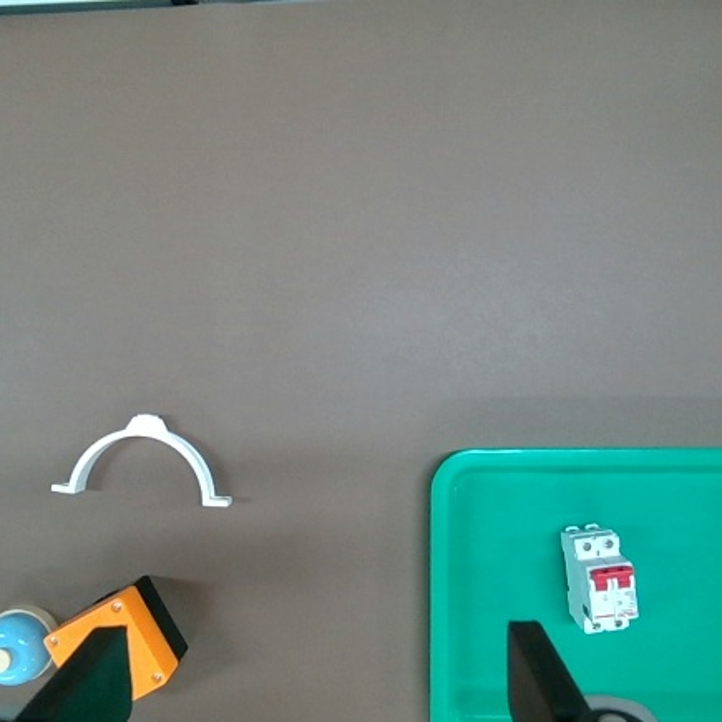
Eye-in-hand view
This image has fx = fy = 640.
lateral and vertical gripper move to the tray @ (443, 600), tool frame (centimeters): 8.2 right and 14.5 down
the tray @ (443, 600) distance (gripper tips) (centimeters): 38.5
